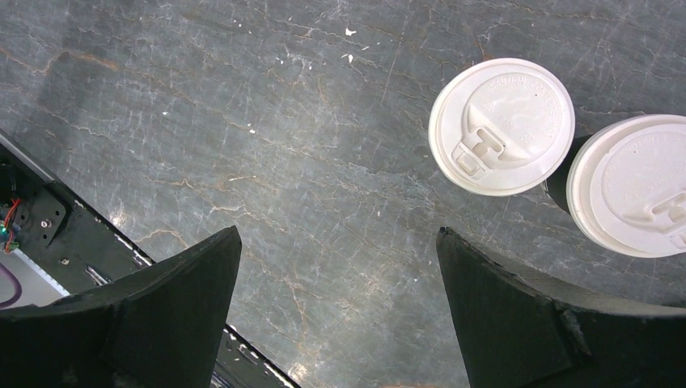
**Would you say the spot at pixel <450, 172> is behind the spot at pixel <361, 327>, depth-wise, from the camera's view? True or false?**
false

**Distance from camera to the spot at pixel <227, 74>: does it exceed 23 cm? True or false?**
true

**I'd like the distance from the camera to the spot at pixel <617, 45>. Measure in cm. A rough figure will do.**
30

